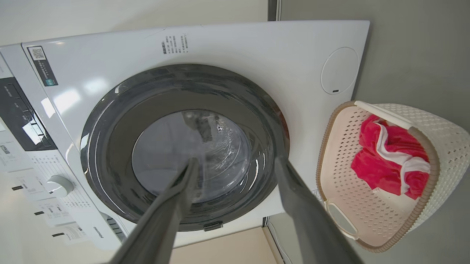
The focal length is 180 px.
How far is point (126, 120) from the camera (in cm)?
35.3
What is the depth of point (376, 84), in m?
0.45
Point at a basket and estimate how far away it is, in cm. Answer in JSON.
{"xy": [382, 215], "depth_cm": 43.5}
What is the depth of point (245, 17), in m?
0.83
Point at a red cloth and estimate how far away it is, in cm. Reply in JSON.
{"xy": [377, 171], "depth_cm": 44.0}
